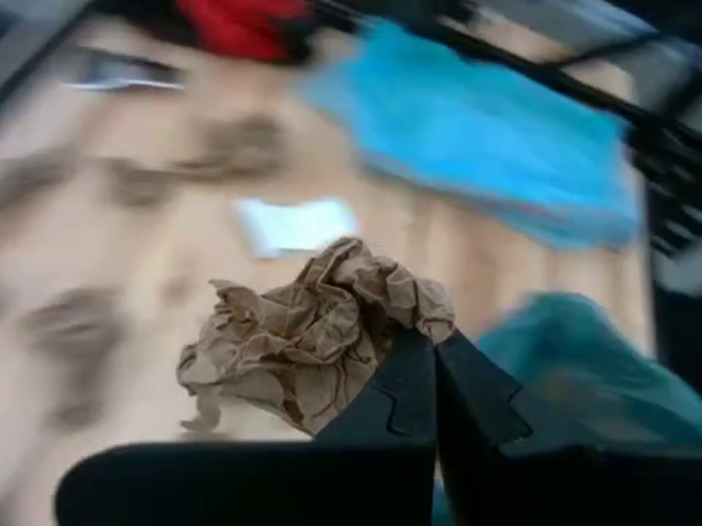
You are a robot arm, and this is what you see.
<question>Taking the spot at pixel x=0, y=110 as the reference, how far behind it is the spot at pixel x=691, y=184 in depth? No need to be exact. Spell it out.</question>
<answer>eight inches</answer>
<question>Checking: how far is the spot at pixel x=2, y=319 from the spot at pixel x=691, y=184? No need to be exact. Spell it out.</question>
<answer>thirty-four inches</answer>
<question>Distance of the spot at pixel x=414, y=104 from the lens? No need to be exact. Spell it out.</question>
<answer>twenty-four inches</answer>
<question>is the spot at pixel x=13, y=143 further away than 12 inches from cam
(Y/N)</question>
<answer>Y</answer>
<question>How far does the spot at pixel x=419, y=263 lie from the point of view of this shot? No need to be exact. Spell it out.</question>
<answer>twenty inches</answer>
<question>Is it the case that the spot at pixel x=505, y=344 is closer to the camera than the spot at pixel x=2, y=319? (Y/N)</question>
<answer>Y</answer>
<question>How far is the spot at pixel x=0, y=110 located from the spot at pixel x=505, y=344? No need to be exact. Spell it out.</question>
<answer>twenty-one inches</answer>
